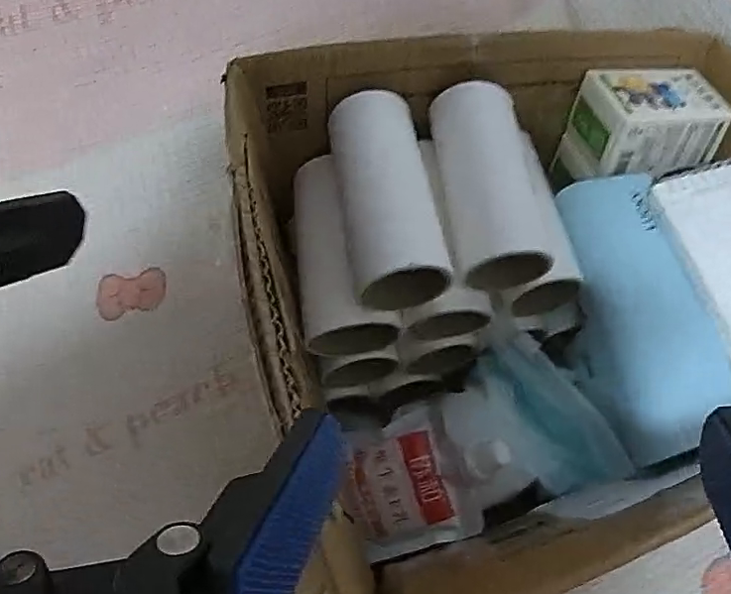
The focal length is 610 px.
Is the spot at pixel (203, 175) nearer the camera than the spot at pixel (14, 294), or is it the reverse?
the spot at pixel (14, 294)
please estimate depth for the spot at pixel (370, 77)
28.9cm
Which one is closer up, the spot at pixel (214, 9) or the spot at pixel (597, 83)?
the spot at pixel (597, 83)
depth of the spot at pixel (77, 99)
44.9cm
If I'm looking through this camera, how far away is the spot at pixel (484, 465)?
29.5cm
Please give distance of the spot at pixel (370, 77) from the spot at pixel (203, 175).
19.9cm
Give an estimate of the distance between the spot at pixel (214, 9) and the spot at pixel (14, 294).
28.1cm
